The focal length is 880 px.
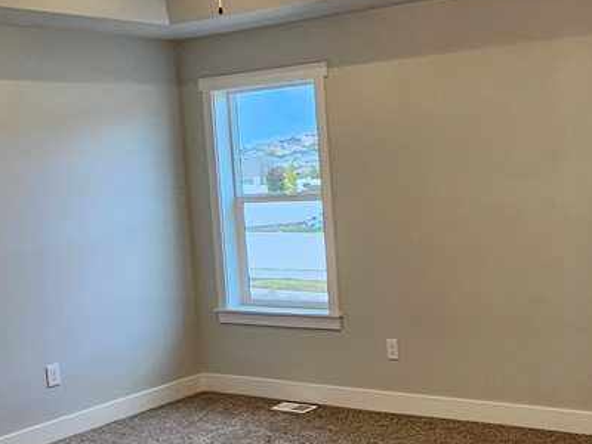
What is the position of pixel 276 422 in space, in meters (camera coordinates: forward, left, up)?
(4.92, 0.09, -1.08)

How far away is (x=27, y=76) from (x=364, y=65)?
5.86 ft

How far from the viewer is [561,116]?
13.3ft

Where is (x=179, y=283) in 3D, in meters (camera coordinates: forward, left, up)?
(5.76, 0.70, -0.38)

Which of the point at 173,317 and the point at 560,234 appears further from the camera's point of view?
the point at 173,317

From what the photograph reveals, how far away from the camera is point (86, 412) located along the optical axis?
5.25m

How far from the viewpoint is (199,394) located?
576 cm

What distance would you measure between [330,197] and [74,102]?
152cm

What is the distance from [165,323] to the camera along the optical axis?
5676 mm

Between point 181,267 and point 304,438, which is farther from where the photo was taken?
point 181,267

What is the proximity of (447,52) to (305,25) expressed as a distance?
94 centimetres

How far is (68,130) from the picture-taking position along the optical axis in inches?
205

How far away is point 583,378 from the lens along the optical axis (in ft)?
13.5

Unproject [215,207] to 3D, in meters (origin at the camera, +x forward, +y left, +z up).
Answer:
(5.66, 0.48, 0.09)

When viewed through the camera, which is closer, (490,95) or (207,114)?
(490,95)

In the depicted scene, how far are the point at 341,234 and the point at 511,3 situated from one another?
161cm

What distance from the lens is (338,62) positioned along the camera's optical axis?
4.88 meters

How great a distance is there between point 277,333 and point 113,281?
981mm

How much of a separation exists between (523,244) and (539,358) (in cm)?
57

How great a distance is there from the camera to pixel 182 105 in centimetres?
574

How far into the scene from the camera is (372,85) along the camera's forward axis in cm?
475
